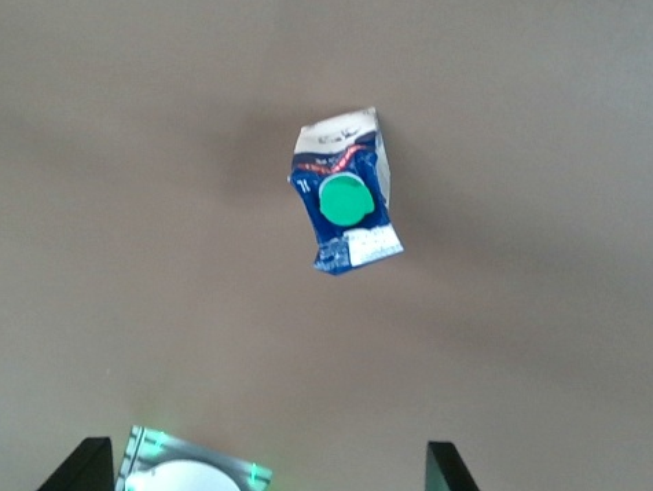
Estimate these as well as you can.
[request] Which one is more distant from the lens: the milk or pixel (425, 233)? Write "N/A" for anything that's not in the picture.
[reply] Pixel (425, 233)
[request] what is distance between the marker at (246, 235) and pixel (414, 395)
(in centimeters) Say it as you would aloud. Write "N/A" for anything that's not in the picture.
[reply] N/A
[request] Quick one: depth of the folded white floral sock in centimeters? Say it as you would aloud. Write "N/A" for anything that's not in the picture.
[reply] N/A
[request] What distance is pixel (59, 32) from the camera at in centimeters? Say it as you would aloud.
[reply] Fifty centimetres
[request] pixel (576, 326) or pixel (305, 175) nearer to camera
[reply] Pixel (305, 175)
